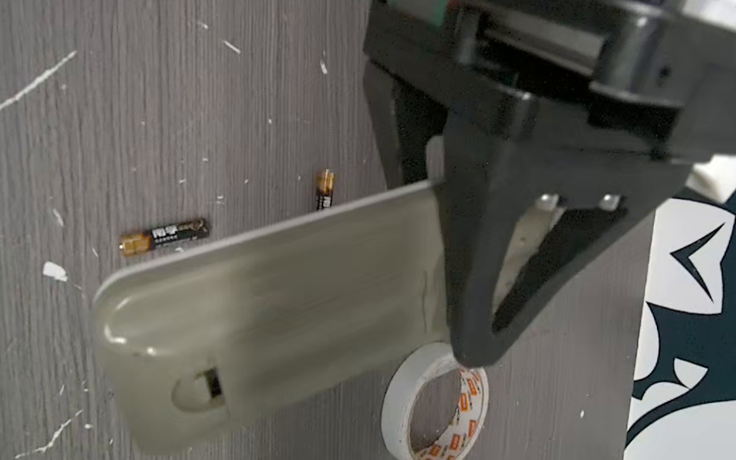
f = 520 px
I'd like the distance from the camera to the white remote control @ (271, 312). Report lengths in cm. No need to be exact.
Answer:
Approx. 12 centimeters
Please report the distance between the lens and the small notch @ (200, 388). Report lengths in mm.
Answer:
Approx. 121 millimeters
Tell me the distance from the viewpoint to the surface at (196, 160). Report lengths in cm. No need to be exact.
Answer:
Approx. 29 centimeters
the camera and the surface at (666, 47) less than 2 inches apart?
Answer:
No
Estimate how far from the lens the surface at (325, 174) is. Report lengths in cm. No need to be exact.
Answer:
Approx. 33 centimeters
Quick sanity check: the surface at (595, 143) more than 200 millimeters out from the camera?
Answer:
No
